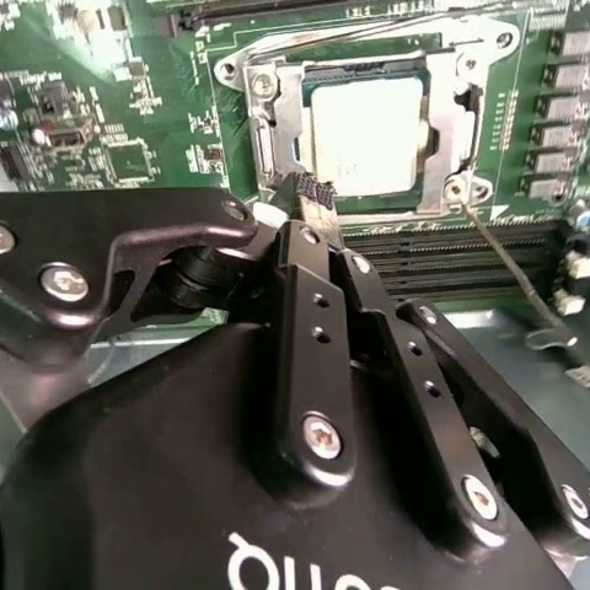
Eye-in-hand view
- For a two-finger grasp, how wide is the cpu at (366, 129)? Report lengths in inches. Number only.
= 1.6
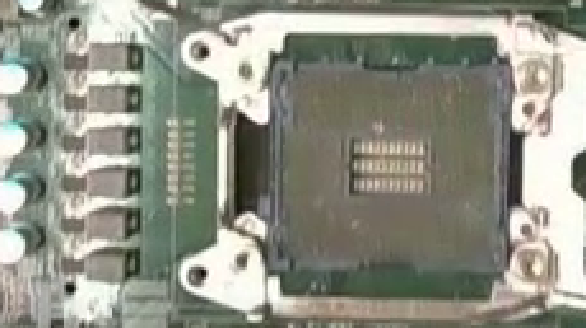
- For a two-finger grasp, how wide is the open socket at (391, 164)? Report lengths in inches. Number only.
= 3.4
